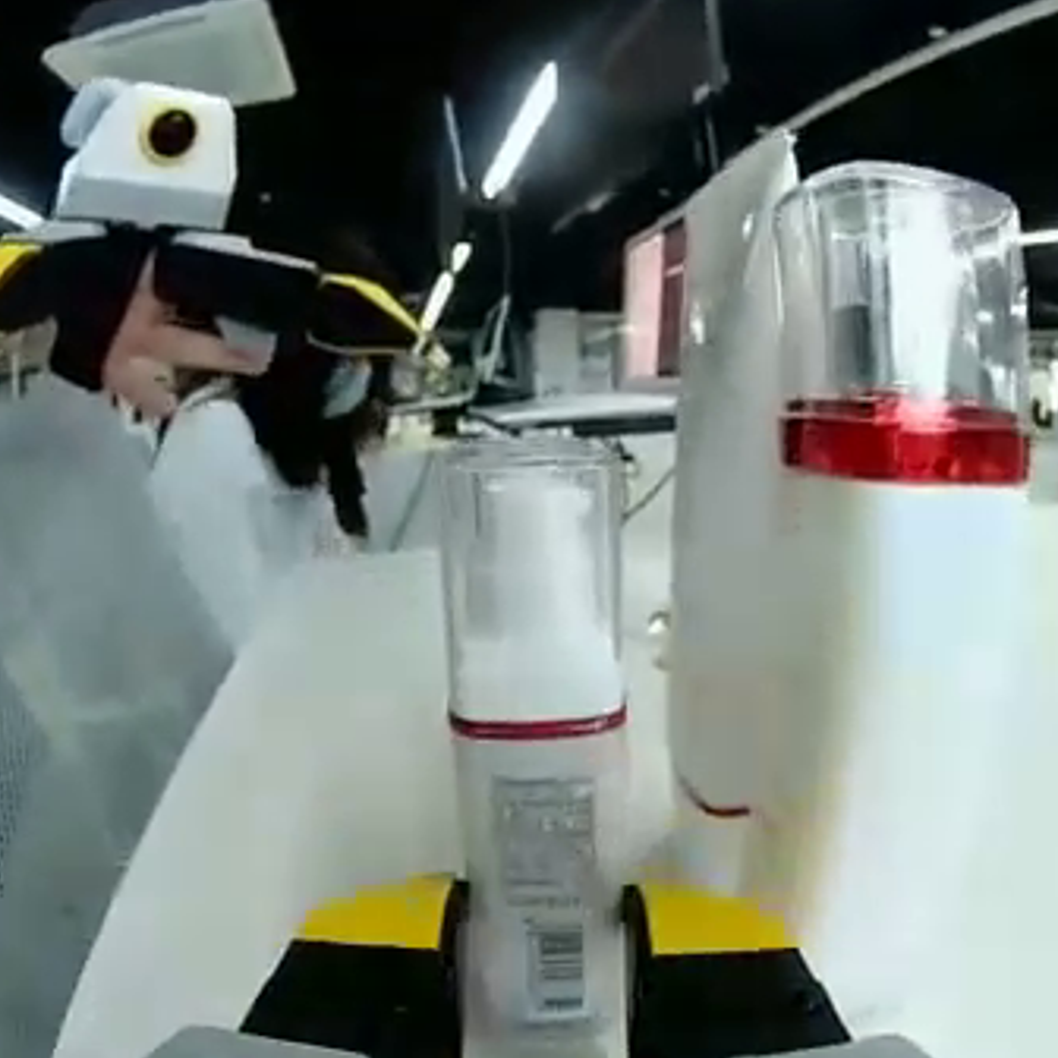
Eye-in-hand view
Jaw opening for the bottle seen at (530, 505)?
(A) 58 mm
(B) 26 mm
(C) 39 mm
(B)
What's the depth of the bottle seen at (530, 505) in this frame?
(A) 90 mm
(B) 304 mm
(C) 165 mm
(A)
